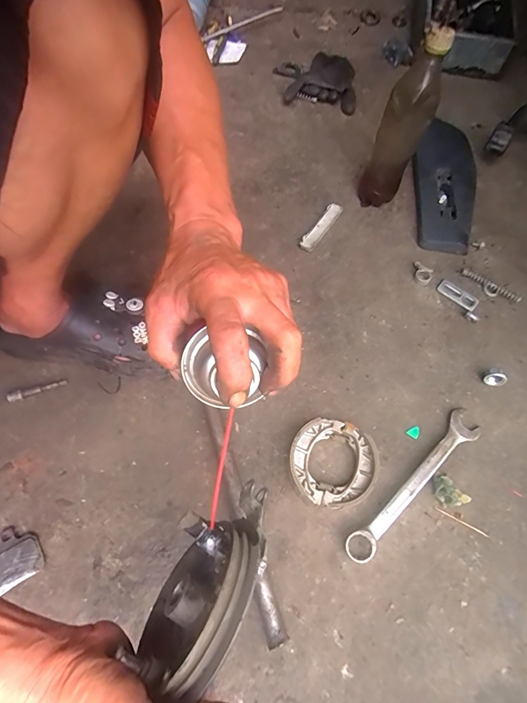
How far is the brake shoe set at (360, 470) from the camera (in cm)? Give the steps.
Opposite edges: (333, 419), (333, 509)
True span across the view ≈ 10.5 cm
Span in the image = 509 - 419 = 90 px
Focal length ≈ 380 px
Distance = focal length · true span / span in the image = 380 · 10.5 / 90 = 44.3 cm
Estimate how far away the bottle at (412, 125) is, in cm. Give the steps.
Opposite edges: (442, 26), (374, 207)
True span across the view ≈ 28.7 cm
Span in the image = √((442 - 374)² + (207 - 26)²) = 193 px
Distance = focal length · true span / span in the image = 380 · 28.7 / 193 = 56.5 cm
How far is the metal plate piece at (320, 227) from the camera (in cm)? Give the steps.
Opposite edges: (339, 205), (302, 249)
True span across the view ≈ 9.5 cm
Span in the image = √((339 - 302)² + (249 - 205)²) = 57 px
Distance = focal length · true span / span in the image = 380 · 9.5 / 57 = 63.3 cm
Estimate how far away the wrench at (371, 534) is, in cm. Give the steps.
Opposite edges: (464, 424), (348, 557)
True span across the view ≈ 20.7 cm
Span in the image = √((464 - 348)² + (557 - 424)²) = 176 px
Distance = focal length · true span / span in the image = 380 · 20.7 / 176 = 44.7 cm
